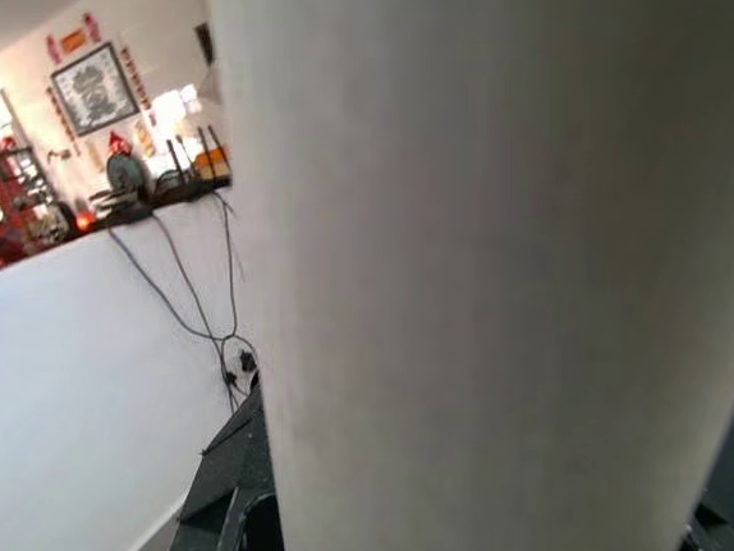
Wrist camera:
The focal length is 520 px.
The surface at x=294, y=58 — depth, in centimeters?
4.3

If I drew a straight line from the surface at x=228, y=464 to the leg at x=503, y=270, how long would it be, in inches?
2.0

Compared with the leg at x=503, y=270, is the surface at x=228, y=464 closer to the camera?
nope

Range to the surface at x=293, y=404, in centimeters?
5.6

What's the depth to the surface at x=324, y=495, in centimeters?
5.8

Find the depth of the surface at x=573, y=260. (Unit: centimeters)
4.4

